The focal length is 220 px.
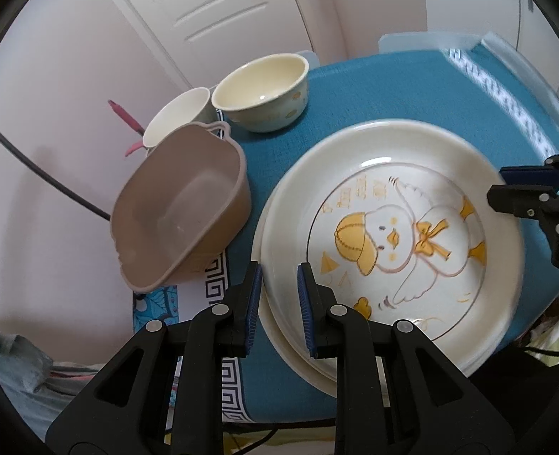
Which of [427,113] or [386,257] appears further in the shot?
[427,113]

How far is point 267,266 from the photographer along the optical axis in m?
0.121

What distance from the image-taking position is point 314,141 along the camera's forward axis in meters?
0.231

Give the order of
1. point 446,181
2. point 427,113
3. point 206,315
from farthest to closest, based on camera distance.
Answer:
point 427,113 > point 446,181 > point 206,315

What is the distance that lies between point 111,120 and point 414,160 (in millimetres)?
875

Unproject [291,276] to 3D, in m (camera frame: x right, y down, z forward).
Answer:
(0.008, 0.031, 0.136)

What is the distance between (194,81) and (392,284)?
1.384m

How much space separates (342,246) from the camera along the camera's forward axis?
0.149 metres

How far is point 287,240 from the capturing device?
14.2 centimetres

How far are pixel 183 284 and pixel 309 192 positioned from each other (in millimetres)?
162

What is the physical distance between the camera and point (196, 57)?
87.0 centimetres

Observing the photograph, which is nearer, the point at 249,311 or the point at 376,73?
the point at 249,311

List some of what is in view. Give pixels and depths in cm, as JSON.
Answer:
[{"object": "duck plate", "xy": [394, 241], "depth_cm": 14.2}, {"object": "tan basin", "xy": [180, 212], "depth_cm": 24.9}]

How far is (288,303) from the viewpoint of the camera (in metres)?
0.121

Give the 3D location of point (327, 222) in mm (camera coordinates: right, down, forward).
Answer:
(34, -3, 153)

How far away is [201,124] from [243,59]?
1094 mm

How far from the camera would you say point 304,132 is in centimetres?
24.2

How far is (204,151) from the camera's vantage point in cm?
23.4
